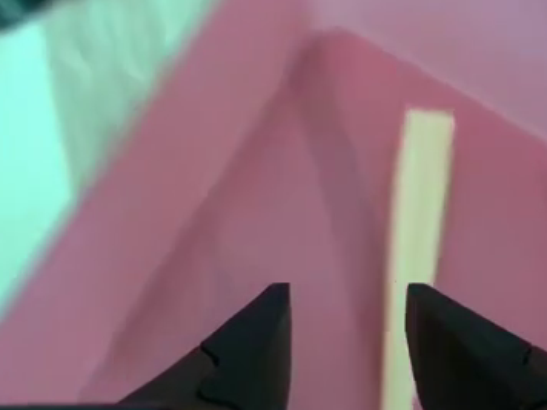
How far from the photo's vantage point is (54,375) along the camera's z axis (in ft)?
0.604

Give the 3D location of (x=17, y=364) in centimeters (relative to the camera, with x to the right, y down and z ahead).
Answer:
(-9.4, 5.9, 18.6)

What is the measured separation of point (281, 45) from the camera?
7.95 inches

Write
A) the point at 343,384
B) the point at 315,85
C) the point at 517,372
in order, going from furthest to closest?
the point at 315,85 → the point at 343,384 → the point at 517,372

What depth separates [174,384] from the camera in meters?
0.063

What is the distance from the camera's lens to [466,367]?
72 millimetres

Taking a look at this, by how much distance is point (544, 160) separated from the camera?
0.624 ft

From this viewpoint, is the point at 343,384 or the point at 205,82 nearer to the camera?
the point at 343,384

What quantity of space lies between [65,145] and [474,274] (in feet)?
0.543

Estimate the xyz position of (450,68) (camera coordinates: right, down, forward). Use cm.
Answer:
(7.2, -5.5, 19.8)

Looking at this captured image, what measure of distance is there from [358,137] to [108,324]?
4.66 inches

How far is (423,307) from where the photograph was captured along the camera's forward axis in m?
0.090

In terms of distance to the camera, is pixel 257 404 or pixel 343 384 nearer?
pixel 257 404

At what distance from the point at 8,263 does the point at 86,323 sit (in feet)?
0.126

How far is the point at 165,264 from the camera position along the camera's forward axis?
189 millimetres

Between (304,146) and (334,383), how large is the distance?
9.0cm

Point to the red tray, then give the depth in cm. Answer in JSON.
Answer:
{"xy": [266, 169], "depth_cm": 19.3}

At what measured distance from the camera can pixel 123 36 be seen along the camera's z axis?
0.675 ft
